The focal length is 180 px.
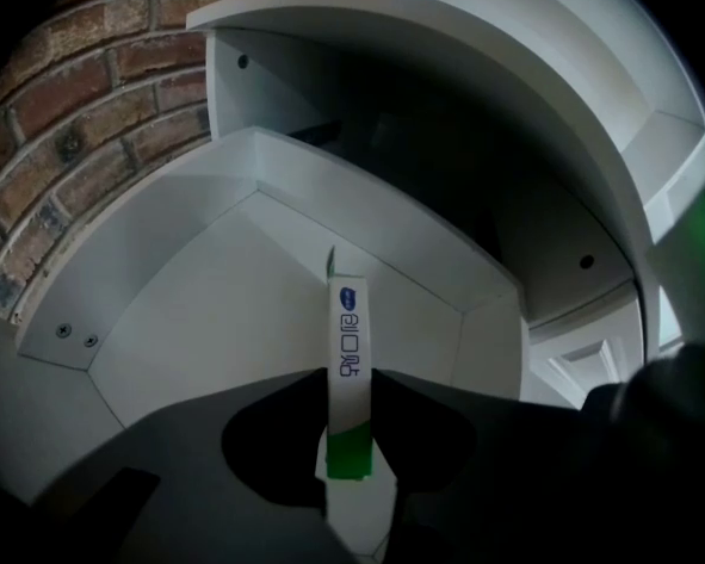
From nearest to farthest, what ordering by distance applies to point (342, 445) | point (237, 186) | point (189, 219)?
point (342, 445) < point (189, 219) < point (237, 186)

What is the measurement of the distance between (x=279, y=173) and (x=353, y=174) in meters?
0.09

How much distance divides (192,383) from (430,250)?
24.4 centimetres

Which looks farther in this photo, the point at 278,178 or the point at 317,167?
the point at 278,178

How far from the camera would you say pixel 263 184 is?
7.62 inches

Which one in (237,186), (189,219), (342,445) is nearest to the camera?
(342,445)

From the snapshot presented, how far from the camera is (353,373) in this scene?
9.0 centimetres

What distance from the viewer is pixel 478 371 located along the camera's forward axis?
14.1 cm

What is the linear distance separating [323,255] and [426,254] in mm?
106

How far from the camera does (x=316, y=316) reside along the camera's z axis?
159 millimetres

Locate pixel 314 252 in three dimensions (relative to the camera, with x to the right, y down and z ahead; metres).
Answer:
(-0.040, -0.032, 0.187)

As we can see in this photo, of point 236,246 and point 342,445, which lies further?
point 236,246

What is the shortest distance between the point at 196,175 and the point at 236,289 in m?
0.12

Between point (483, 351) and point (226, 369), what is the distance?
233 millimetres

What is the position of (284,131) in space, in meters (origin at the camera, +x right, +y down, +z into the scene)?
(-0.097, -0.221, 0.208)

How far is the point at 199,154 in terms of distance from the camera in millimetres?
111

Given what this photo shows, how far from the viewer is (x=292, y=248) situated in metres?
0.18

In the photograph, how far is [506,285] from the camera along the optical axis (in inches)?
6.01

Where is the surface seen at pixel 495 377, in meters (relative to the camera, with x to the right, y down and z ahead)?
(0.123, 0.081, 0.121)

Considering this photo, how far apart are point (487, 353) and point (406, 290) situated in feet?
0.34

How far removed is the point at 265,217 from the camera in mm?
189

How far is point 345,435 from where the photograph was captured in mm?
80
